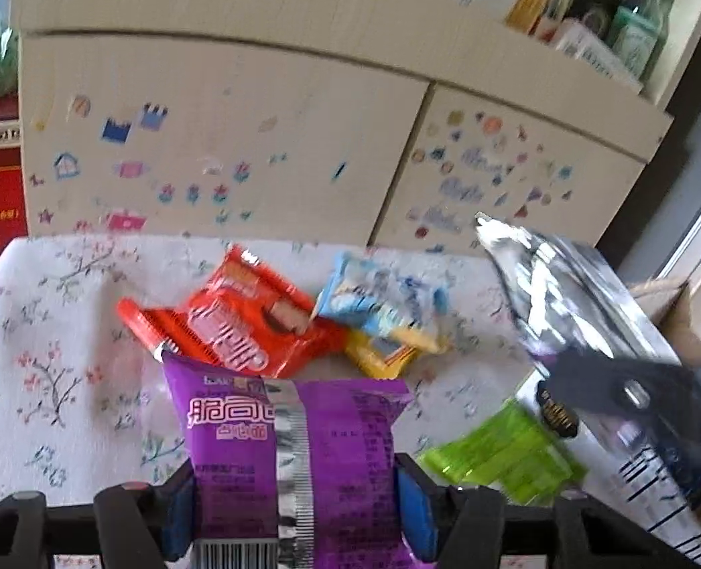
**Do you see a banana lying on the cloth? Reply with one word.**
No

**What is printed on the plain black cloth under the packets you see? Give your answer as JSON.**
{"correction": "The cloth is white, not plain black", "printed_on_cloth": "sprigs of flowers and branches"}

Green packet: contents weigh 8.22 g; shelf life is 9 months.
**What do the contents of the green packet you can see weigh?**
The contents of the green packet weigh 8.22 g.

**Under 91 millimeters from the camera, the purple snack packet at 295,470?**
no

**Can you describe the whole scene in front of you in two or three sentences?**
My gripper is holding a shiny purple snack packet over a surface covered with a white floral cloth. Red, light blue, yellow and green packets lie on the cloth, with a large silvery bag at the right. Behind them is a cream cabinet decorated with small colourful stickers.

